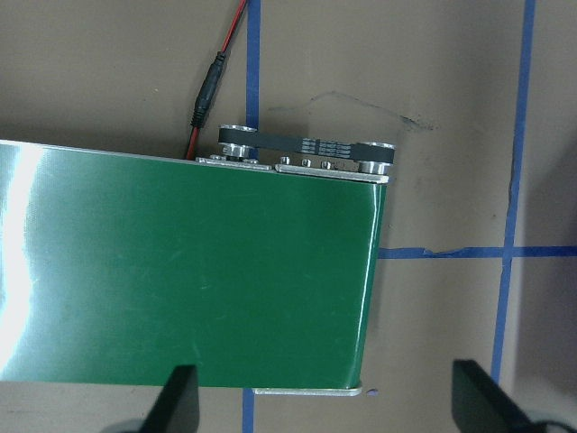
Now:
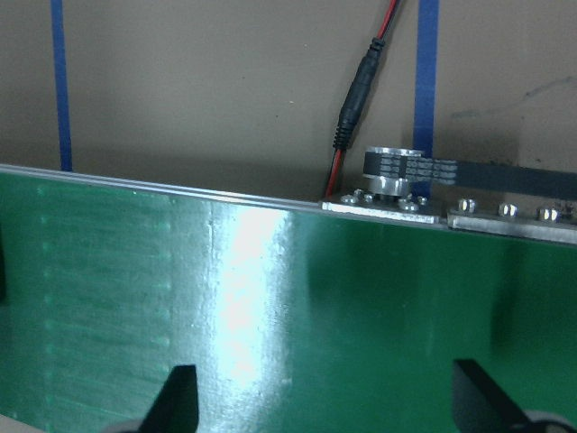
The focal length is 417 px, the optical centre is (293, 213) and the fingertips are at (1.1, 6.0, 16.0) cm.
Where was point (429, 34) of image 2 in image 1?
[254, 54]
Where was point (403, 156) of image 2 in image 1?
[245, 131]
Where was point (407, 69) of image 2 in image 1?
[241, 76]
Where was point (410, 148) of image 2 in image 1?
[249, 126]
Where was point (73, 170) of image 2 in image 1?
out of view
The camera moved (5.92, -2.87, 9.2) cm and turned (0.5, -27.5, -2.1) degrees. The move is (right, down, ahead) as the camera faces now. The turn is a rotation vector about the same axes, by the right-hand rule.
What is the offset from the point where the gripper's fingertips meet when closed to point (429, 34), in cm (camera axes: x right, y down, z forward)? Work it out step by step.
Same point in image 1: (254, 54)
Lens distortion: small
Without the rotation = (254, 54) rotated by (-0.5, 27.5, 2.1) degrees = (469, 48)
Parallax in x = 469 − 429 = 40 px
Pixels from centre = 469 − 293 = 176 px
Depth = (focal length × move right − pixels from centre × move ahead) ÷ parallax = (417 × 5.92 − 176 × 9.2) ÷ 40 = (2468.64 − 1619.2) ÷ 40 = 849.44 ÷ 40 = 21.2 cm
Right of the camera = (x − centre x) × depth ÷ focal length = (429 − 293) × 21.2 ÷ 417 = 6.9 cm
Down from the camera = (y − centre y) × depth ÷ focal length = (34 − 213) × 21.2 ÷ 417 = -9.1 cm
Offset = (right, down, depth) − fingertips = (6.9, -9.1, 21.2) − (1.1, 6.0, 16.0) = (5.8, -15.1, 5.2) cm
Would the fingertips close on that exact spot? no
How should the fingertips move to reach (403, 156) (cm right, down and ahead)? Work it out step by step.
Same point in image 1: (245, 131)
Lens distortion: small
Without the rotation = (245, 131) rotated by (-0.5, 27.5, 2.1) degrees = (456, 132)
Parallax in x = 456 − 403 = 53 px
Pixels from centre = 456 − 293 = 163 px
Depth = (focal length × move right − pixels from centre × move ahead) ÷ parallax = (417 × 5.92 − 163 × 9.2) ÷ 53 = (2468.64 − 1499.6) ÷ 53 = 969.04 ÷ 53 = 18.3 cm
Right of the camera = (x − centre x) × depth ÷ focal length = (403 − 293) × 18.3 ÷ 417 = 4.8 cm
Down from the camera = (y − centre y) × depth ÷ focal length = (156 − 213) × 18.3 ÷ 417 = -2.5 cm
Offset = (right, down, depth) − fingertips = (4.8, -2.5, 18.3) − (1.1, 6.0, 16.0) = (3.7, -8.5, 2.3) cm
Would the fingertips close on that exact spot? no
